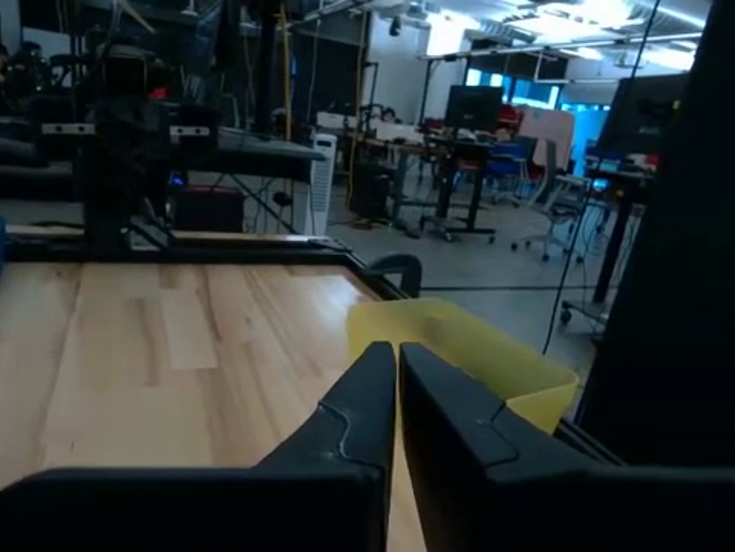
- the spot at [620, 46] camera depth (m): 5.63
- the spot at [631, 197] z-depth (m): 3.04
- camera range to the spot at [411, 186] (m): 5.66
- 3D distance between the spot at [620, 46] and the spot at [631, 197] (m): 3.54
